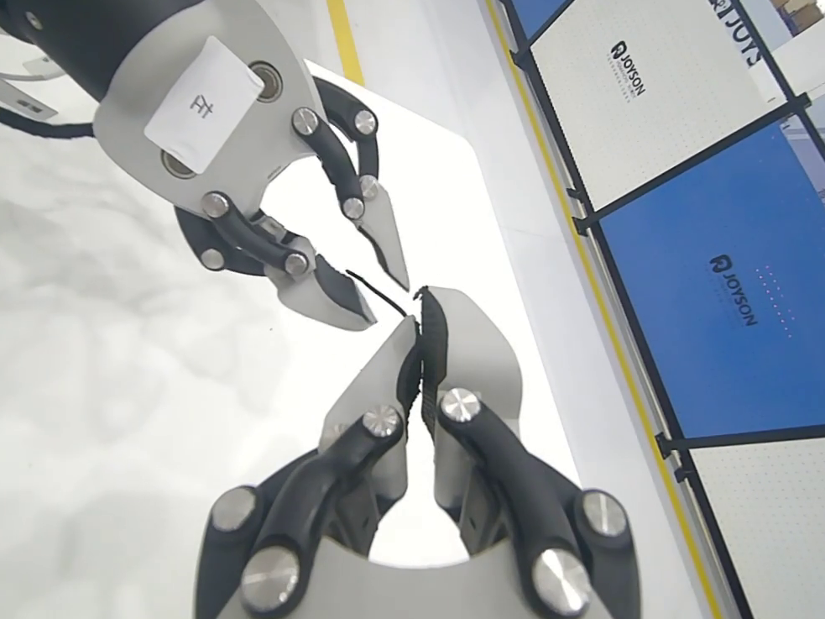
> In the camera's frame, with x forward, y right, z down, what is the (x, y, z) position of the black strip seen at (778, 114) in meters?
1.768, 1.638, -0.963
> Provide the 3D position vector of the white sticker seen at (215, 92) in the camera's frame, axes x forward, y right, z down, in meters.
0.123, -0.070, -0.075
